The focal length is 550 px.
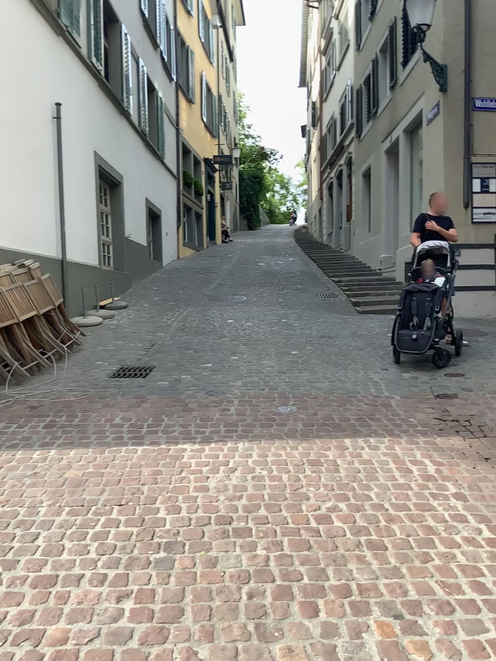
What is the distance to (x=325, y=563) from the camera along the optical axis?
236cm

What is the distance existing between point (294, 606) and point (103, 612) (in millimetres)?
717

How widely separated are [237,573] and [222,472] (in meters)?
0.94

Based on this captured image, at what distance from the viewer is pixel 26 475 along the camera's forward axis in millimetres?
3168

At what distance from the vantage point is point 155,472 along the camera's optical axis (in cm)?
320

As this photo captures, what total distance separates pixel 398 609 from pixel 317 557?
16.5 inches

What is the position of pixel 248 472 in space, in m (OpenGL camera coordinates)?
(0.01, -0.87, -3.21)

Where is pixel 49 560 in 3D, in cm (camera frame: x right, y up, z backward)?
(-85, -102, -237)

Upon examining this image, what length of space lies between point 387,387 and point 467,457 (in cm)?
147

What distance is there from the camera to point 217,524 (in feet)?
8.71

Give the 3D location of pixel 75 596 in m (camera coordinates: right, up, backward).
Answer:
(-0.67, -1.06, -2.14)

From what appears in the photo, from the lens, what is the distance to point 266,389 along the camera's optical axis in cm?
475

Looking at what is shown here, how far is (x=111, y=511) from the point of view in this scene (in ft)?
9.08

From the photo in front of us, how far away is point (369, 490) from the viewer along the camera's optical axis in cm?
300

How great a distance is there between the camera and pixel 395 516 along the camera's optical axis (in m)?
2.74

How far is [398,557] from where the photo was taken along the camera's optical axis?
2396mm
